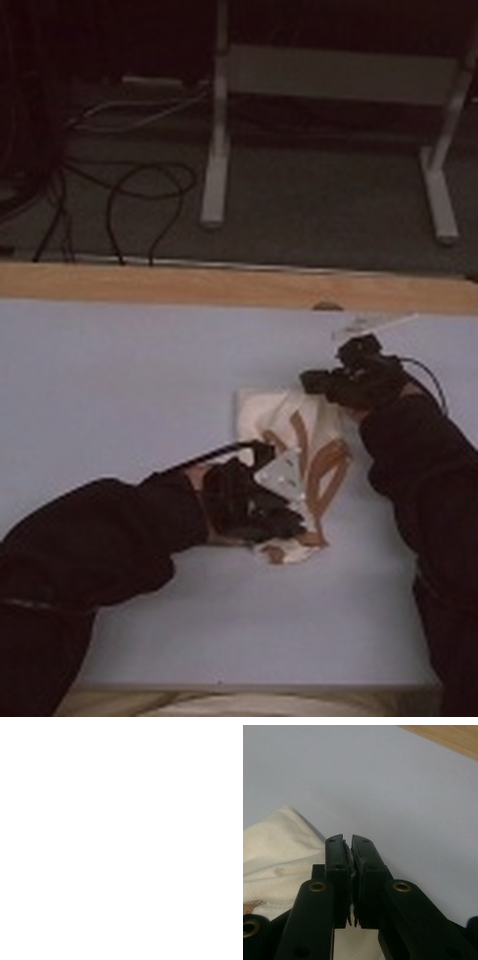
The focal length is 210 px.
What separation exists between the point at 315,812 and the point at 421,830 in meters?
0.08

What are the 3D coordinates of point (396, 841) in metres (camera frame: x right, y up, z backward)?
(0.025, 0.001, -0.162)

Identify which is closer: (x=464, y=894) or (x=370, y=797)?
(x=464, y=894)

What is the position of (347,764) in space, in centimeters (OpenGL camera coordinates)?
(-1.3, 7.4, -20.3)

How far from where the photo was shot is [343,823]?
16.9cm

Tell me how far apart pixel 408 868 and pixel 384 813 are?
0.159 ft

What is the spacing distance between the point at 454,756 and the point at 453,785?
3.8 centimetres

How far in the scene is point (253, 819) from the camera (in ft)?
0.55

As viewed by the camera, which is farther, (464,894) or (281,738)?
(281,738)

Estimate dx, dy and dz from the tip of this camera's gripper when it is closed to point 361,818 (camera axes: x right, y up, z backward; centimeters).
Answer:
(1.0, 2.5, -5.9)

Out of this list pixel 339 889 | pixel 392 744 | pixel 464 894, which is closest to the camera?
pixel 339 889

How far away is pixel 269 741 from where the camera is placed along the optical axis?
22.2 centimetres

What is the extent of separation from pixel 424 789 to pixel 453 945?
0.511ft

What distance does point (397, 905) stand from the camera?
0.06 m

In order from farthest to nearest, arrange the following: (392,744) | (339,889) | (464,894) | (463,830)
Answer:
(392,744) > (463,830) > (464,894) > (339,889)

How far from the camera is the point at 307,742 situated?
0.22 meters

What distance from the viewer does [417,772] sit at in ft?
0.65

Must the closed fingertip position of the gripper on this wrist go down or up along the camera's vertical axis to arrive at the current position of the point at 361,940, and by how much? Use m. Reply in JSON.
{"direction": "down", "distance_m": 0.044}

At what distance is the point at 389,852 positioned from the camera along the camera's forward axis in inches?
6.18

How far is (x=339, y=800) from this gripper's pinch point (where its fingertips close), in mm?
80

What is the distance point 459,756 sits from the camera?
213 mm

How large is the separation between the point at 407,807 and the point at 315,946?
0.485 feet

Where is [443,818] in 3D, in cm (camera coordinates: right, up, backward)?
(6.2, 1.8, -17.5)

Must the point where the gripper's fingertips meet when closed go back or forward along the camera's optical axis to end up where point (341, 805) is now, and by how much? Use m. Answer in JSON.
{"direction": "forward", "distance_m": 0.065}

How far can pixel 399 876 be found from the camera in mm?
149

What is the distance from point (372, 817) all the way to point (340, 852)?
0.09 m

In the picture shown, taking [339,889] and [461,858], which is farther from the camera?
[461,858]
